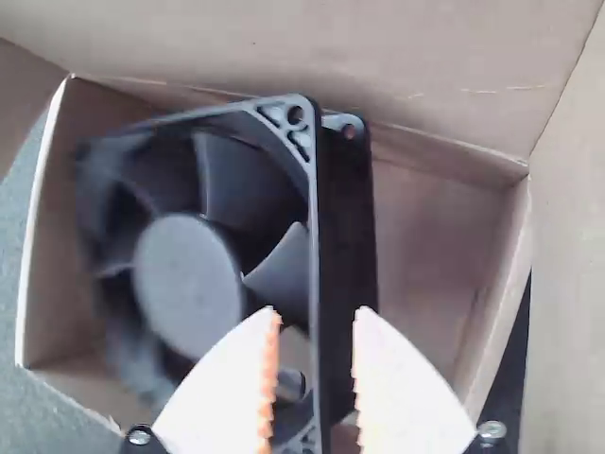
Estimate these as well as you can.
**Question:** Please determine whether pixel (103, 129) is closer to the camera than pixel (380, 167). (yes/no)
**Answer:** yes

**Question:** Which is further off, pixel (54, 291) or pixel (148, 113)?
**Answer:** pixel (148, 113)

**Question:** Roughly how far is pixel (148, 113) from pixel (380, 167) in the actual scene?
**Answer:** approx. 10.7 centimeters

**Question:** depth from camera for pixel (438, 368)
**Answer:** approx. 22.4 centimeters

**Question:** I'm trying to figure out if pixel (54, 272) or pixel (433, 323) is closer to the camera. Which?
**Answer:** pixel (54, 272)

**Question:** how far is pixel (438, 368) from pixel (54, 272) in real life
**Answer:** approx. 17.1 centimeters

